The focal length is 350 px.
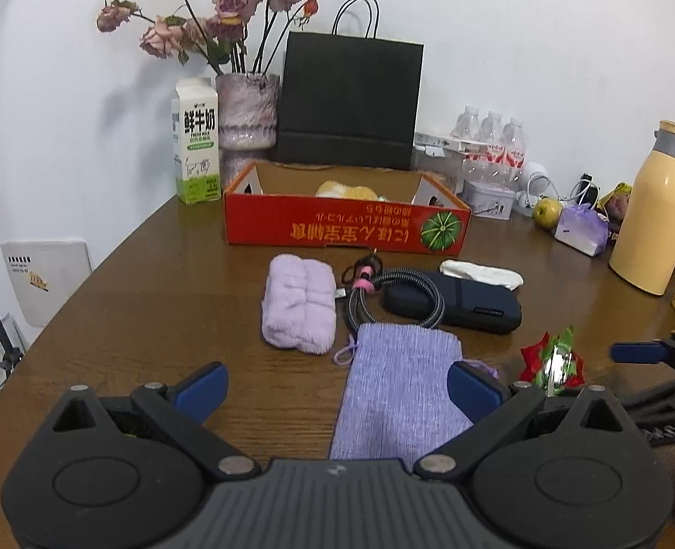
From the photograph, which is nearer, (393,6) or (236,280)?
(236,280)

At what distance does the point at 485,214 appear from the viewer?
66.5cm

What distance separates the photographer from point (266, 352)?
272mm

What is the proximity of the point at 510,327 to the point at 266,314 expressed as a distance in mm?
229

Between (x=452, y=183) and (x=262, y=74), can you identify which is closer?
(x=262, y=74)

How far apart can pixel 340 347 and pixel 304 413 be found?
0.240ft

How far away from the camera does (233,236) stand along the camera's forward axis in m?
0.436

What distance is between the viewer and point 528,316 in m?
0.348

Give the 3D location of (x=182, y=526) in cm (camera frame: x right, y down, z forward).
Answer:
(-2.4, 3.9, 3.9)

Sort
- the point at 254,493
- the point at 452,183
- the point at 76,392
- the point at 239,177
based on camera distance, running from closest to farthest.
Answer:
the point at 254,493 → the point at 76,392 → the point at 239,177 → the point at 452,183

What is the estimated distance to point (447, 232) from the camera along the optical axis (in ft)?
1.479

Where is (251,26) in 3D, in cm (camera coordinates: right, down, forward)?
(-18.3, -52.6, 57.3)

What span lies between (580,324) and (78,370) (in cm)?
52.8

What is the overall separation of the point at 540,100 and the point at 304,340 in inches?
32.64

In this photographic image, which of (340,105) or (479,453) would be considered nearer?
(479,453)

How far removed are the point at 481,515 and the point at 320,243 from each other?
16.37 inches

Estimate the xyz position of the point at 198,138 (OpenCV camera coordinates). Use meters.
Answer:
(-0.245, -0.241, 0.541)

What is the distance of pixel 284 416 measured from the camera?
21.8 centimetres

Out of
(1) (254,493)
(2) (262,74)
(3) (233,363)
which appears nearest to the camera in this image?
(1) (254,493)

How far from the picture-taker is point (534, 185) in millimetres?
711

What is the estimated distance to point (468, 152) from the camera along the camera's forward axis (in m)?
0.593

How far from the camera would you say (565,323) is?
0.338m

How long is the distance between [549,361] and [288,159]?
54.5 cm
